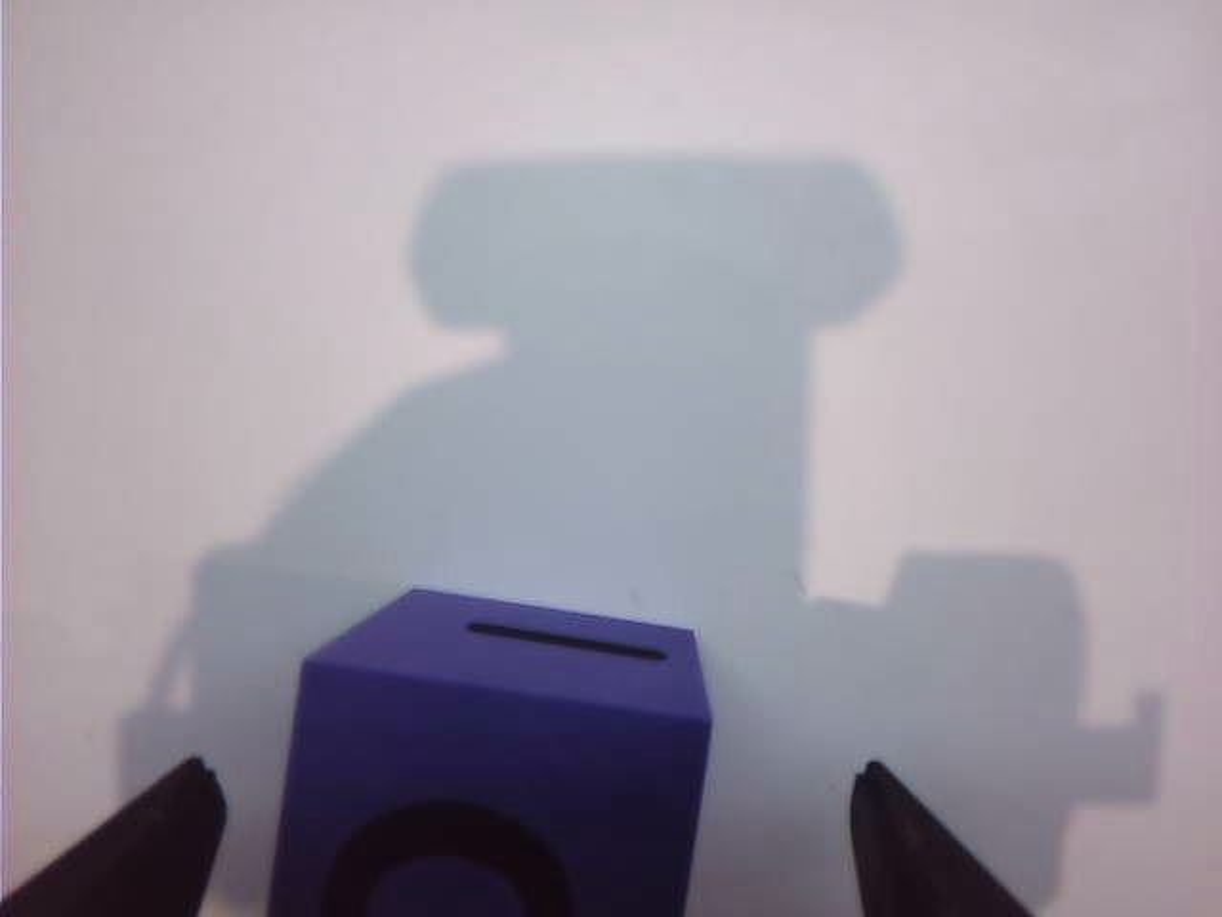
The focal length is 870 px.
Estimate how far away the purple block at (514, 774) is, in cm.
10.4
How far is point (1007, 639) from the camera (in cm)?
15.4
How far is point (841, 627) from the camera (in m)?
0.154
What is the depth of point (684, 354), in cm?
15.3
